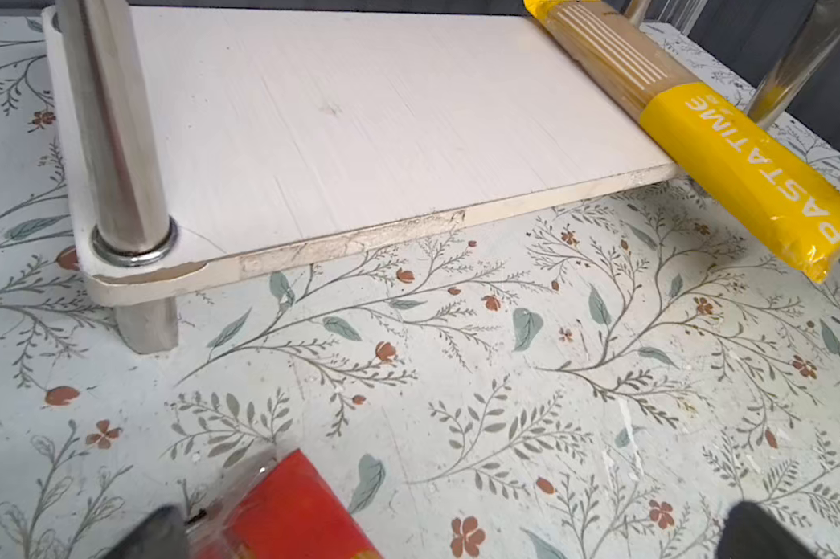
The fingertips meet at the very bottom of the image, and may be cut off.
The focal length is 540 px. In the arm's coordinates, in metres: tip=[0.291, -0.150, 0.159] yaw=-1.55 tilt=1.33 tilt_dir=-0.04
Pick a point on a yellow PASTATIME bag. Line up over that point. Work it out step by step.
Yellow PASTATIME bag: at (777, 196)
Where the gripper would land: below the image
Gap right in the image ≈ 0.228 m
Gap up in the image ≈ 0.229 m
Image right, in the arm's axes = (cos(yaw), sin(yaw)) = (cos(-1.55), sin(-1.55)) = (0.021, -1.000)
Image up, in the arm's axes = (-sin(yaw), cos(yaw)) = (1.000, 0.021)
Move = gap right × image right + gap up × image up = 0.228 × (0.021, -1.000) + 0.229 × (1.000, 0.021) = (0.234, -0.223) m
Goal = tip + move = (0.291, -0.150) + (0.234, -0.223) = (0.525, -0.373) m
Length of the move = √(0.234² + (-0.223)²) = 0.323 m
Already lined up (within 0.02 m)? 0.323 ≥ 0.02, so no
